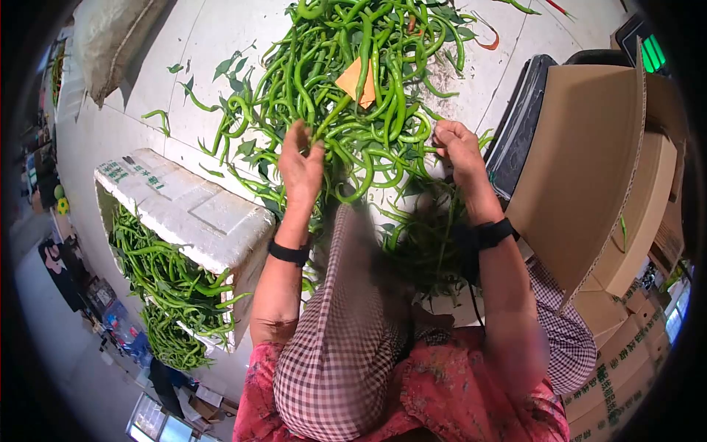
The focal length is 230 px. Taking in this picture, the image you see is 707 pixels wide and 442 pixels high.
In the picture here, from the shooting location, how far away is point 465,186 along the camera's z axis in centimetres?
31.1

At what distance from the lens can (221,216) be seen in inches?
17.82

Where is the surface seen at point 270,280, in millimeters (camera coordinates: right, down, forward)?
(-129, 110, 317)

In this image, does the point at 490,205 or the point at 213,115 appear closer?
the point at 490,205

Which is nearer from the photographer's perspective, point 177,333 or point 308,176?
point 308,176

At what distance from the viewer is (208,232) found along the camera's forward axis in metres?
0.389

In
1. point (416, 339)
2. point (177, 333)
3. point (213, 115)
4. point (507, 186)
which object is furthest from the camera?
point (177, 333)

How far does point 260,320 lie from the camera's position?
0.295 meters

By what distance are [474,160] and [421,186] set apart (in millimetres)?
198

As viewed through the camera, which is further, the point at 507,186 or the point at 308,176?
the point at 507,186

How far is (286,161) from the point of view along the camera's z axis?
327 mm

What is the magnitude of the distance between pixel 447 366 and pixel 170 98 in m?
0.855

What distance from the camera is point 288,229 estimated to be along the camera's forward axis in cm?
32.4

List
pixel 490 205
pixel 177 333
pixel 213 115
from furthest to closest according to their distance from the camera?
pixel 177 333
pixel 213 115
pixel 490 205

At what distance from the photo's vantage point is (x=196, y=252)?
13.39 inches

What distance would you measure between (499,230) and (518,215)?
4.98 inches

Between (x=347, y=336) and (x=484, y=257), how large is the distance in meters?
0.230

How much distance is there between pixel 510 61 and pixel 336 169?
0.498 m

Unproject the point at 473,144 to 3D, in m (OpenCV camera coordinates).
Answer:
(0.183, -0.100, 0.306)

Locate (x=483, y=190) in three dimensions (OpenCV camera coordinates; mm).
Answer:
(184, -26, 287)

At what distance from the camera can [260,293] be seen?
0.316 metres

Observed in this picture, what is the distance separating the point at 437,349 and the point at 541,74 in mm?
536

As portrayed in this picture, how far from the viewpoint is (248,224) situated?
473mm
